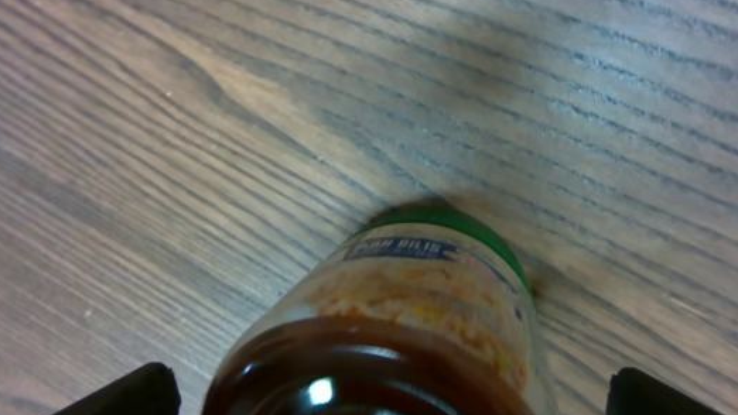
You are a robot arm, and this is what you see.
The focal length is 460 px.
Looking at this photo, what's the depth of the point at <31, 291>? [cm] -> 19.7 cm
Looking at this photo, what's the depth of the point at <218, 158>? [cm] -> 16.3 cm
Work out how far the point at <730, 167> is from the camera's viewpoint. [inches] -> 4.8 in
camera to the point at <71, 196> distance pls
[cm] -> 18.2 cm
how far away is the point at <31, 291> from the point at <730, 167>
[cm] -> 25.7 cm
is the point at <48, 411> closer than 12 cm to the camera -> no
